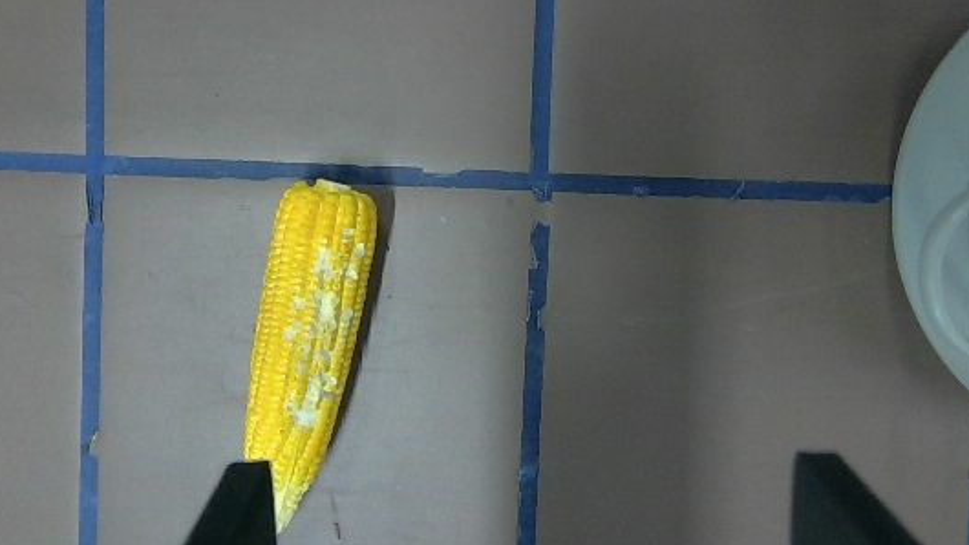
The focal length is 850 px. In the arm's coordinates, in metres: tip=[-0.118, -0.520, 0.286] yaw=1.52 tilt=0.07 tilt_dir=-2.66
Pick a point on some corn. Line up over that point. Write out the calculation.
Corn: pixel (328, 224)
Where the gripper would land: (503, 256)
Gap right in the picture ≈ -0.084 m
Gap up in the picture ≈ 0.023 m
Picture right, in the arm's axes = (cos(yaw), sin(yaw)) = (cos(1.52), sin(1.52)) = (0.051, 0.999)
Picture up, in the arm's axes = (-sin(yaw), cos(yaw)) = (-0.999, 0.051)
Move = gap right × picture right + gap up × picture up = -0.084 × (0.051, 0.999) + 0.023 × (-0.999, 0.051) = (-0.027, -0.083) m
Target = tip + move = (-0.118, -0.520) + (-0.027, -0.083) = (-0.145, -0.603) m
Distance to move = √((-0.027)² + (-0.083)²) = 0.087 m
Already lined up (within 0.02 m)? 0.087 ≥ 0.02, so no
